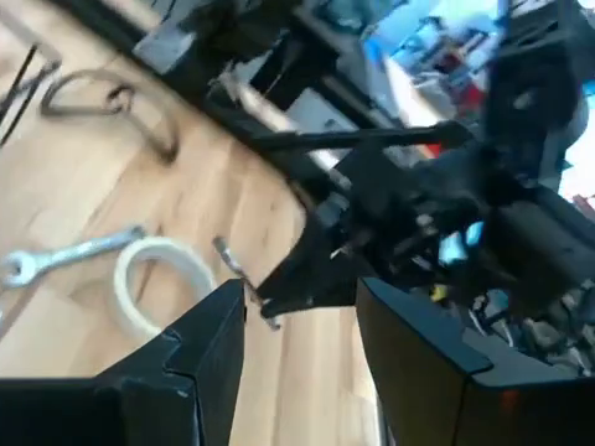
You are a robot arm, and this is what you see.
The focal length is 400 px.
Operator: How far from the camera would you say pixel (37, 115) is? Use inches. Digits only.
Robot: 14.2
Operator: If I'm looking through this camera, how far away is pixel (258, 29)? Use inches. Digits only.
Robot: 19.4
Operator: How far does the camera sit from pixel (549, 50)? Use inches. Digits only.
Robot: 10.5
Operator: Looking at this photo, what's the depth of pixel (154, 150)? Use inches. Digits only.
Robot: 17.7
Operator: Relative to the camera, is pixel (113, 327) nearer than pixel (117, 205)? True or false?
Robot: true
